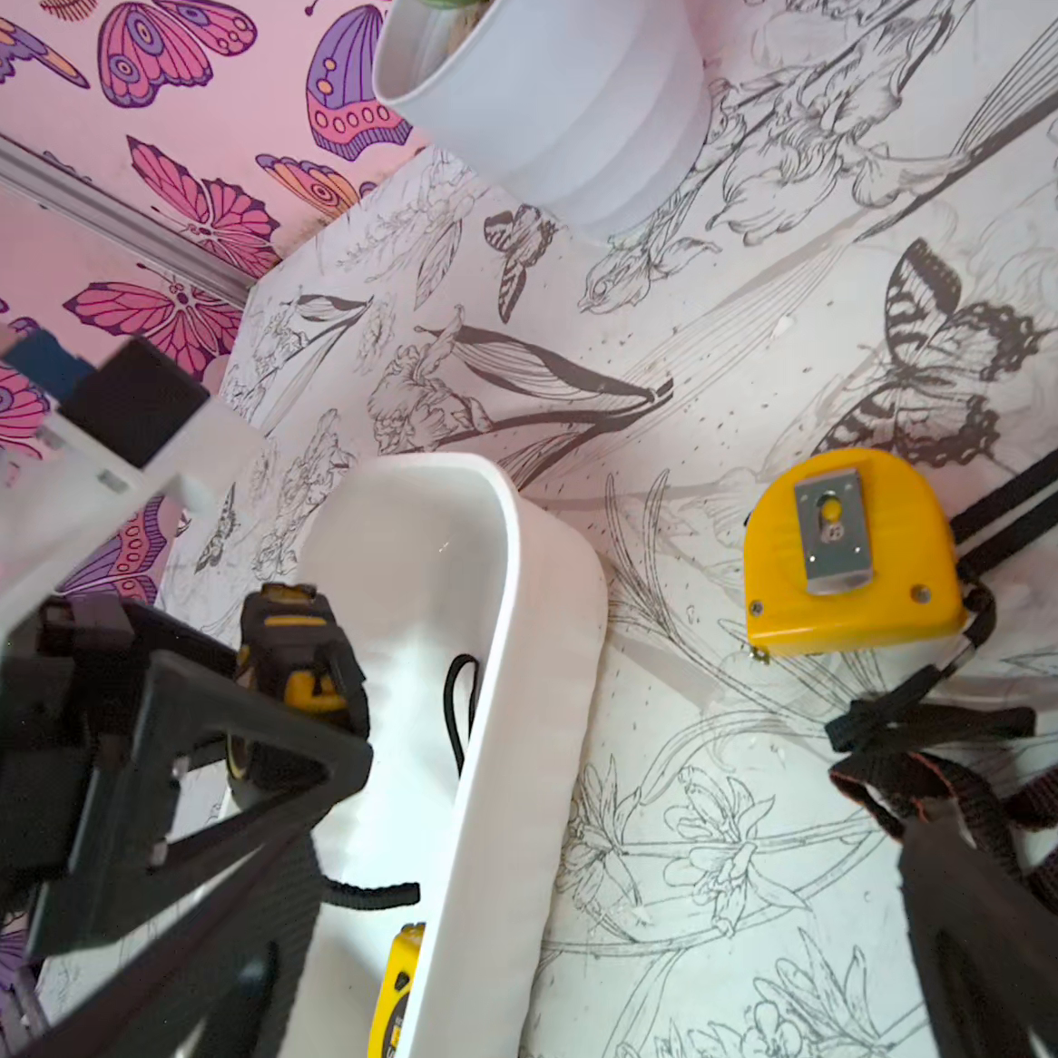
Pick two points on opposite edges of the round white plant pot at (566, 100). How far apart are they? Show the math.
True size ~ 13.9 cm
Edges: (396, 110), (709, 110)
Apparent size = 709 - 396 = 313 px
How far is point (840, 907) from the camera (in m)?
0.17
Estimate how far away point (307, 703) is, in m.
0.19
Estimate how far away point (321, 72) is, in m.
0.52
